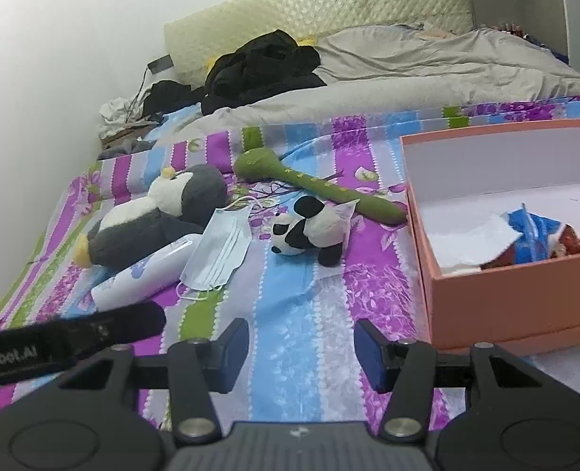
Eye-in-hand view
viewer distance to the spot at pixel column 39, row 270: 0.75 m
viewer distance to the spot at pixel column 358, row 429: 0.06 m
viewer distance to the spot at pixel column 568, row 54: 1.26 m
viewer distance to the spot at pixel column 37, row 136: 1.31 m
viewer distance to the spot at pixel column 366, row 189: 0.59 m
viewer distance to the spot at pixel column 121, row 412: 0.06 m
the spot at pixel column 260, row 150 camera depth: 0.78 m
